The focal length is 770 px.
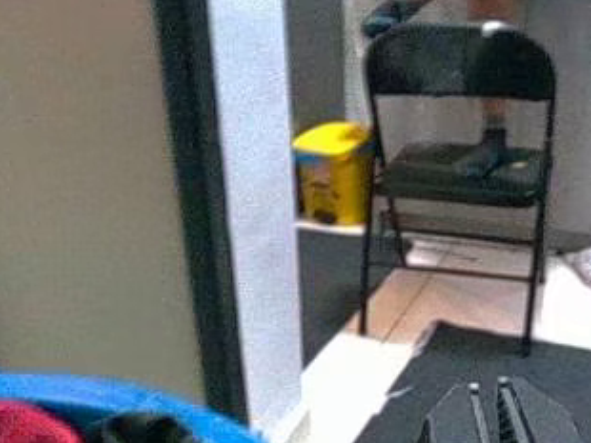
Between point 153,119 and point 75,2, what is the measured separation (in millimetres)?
148

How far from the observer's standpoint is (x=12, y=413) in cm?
27.3

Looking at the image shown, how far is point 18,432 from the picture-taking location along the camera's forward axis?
0.881ft

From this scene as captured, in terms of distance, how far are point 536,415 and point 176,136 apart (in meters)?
0.92

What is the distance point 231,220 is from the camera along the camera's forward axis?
1065 mm

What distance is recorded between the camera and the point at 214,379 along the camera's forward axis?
3.638 ft

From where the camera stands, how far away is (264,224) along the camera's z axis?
114.3cm

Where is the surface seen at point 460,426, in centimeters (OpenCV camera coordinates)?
(1.9, 2.3, 8.4)

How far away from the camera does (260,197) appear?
1.12 meters

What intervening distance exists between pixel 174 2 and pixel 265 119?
0.718 feet

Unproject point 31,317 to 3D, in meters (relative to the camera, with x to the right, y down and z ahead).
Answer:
(-0.300, 0.113, 0.933)

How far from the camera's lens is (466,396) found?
0.09 meters

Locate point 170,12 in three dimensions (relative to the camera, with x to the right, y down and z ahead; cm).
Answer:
(-13.9, -23.7, 95.1)

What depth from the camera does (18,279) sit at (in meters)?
0.92

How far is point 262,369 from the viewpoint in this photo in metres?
1.19
